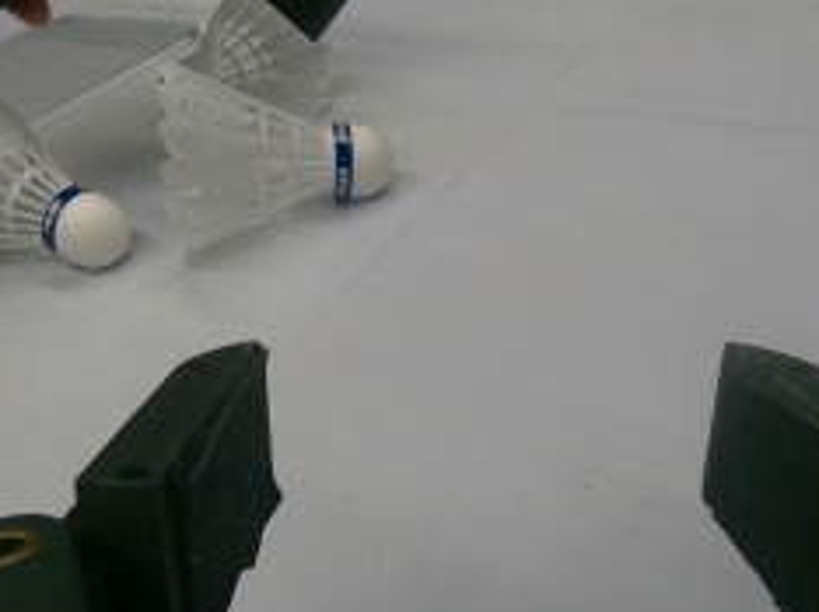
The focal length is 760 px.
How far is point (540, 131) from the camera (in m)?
0.295
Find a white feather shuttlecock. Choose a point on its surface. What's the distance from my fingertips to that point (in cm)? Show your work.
Where the fingertips would meet: pixel (489, 421), depth ≈ 11.2 cm
White feather shuttlecock: pixel (257, 54), depth ≈ 33.0 cm
Forward = object depth − fingertip depth = 33.0 − 11.2 = 21.8 cm
Right of the fingertips ≈ -8.4 cm
Down from the fingertips ≈ -14.7 cm
Total distance = √(forward² + right² + down²) = √(21.8² + (-8.4)² + (-14.7)²) = 27.6 cm
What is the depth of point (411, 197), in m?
0.273
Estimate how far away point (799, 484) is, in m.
0.081
